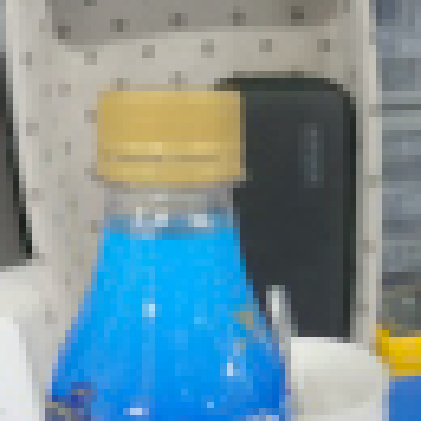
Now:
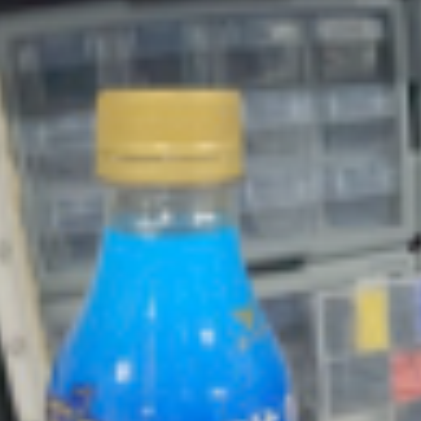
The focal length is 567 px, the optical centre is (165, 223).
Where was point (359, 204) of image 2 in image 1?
out of view
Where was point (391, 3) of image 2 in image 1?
out of view
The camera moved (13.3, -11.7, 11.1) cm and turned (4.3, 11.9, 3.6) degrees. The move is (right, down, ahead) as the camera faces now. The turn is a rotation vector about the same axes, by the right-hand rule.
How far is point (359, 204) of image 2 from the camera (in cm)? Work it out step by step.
Match in image 1: out of view, so can't triangulate
Estimated depth: about 38.4 cm
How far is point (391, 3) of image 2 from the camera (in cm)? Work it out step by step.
Match in image 1: out of view, so can't triangulate
Estimated depth: about 35.2 cm
